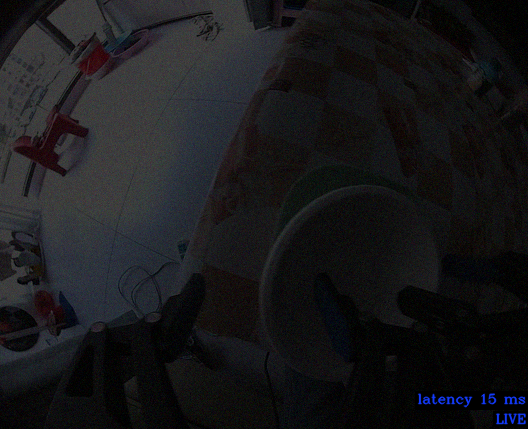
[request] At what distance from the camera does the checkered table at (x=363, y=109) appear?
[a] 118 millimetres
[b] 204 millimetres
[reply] b
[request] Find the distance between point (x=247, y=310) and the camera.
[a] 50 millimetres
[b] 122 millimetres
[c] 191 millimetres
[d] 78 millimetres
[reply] c
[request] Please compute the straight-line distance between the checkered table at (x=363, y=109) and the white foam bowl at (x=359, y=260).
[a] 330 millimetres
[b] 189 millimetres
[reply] b
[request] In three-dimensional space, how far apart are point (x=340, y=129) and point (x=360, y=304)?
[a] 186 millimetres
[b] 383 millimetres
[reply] a
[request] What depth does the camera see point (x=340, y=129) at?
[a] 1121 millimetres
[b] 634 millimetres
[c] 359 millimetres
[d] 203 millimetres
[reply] d
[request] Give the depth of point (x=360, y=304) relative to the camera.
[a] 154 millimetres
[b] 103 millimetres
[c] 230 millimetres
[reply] a
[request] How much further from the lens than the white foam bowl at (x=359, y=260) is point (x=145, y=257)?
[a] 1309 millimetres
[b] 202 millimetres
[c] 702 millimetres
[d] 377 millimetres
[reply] c
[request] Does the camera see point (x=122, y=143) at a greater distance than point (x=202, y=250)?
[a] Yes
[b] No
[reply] a
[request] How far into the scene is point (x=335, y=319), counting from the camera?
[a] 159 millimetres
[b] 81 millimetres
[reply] b
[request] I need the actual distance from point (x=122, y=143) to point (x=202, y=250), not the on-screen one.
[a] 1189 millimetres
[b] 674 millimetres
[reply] a
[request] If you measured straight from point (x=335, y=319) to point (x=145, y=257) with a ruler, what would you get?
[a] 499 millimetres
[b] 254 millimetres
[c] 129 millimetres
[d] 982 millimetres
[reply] d
